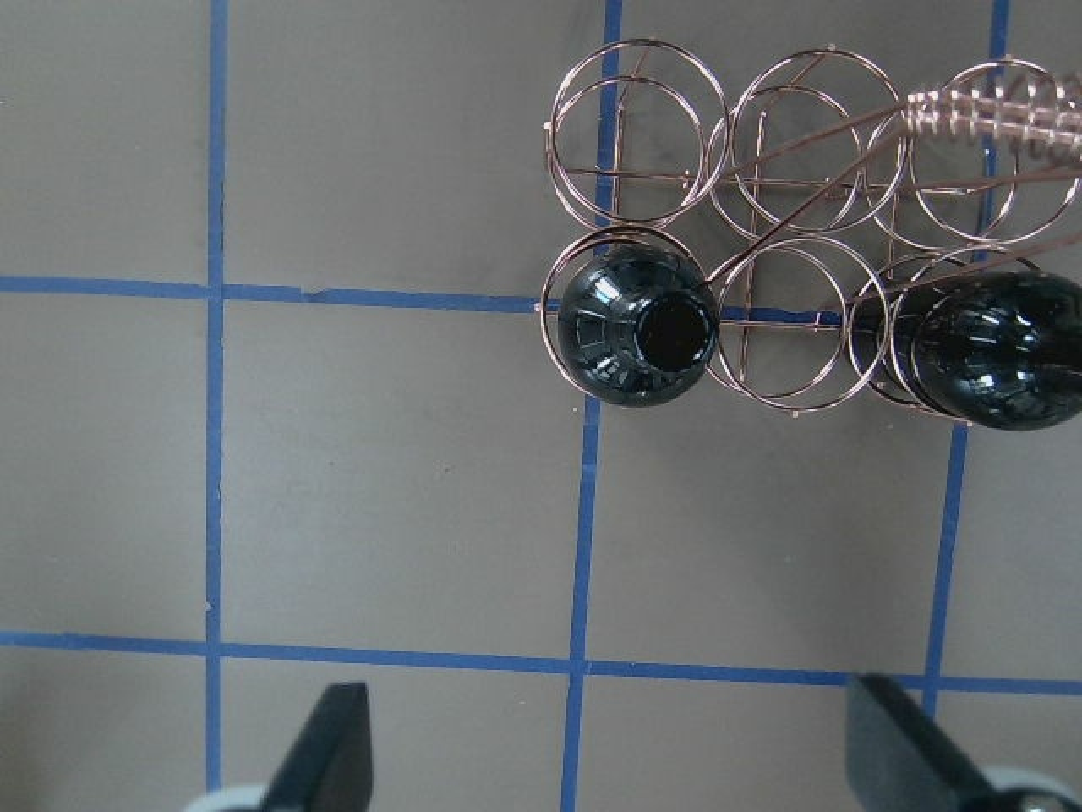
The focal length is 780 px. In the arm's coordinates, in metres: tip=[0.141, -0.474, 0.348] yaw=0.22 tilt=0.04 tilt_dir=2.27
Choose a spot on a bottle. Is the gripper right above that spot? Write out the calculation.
Bottle: at (636, 322)
Where the gripper would land: (574, 462)
Gap right in the image ≈ 0.016 m
Gap up in the image ≈ 0.080 m
Image right, in the arm's axes = (cos(yaw), sin(yaw)) = (cos(0.22), sin(0.22)) = (0.976, 0.218)
Image up, in the arm's axes = (-sin(yaw), cos(yaw)) = (-0.218, 0.976)
Move = gap right × image right + gap up × image up = 0.016 × (0.976, 0.218) + 0.080 × (-0.218, 0.976) = (-0.002, 0.082) m
New position = tip + move = (0.141, -0.474) + (-0.002, 0.082) = (0.139, -0.392) m
Length of the move = √((-0.002)² + 0.082²) = 0.082 m
Lined up (within 0.02 m)? 0.082 ≥ 0.02, so no
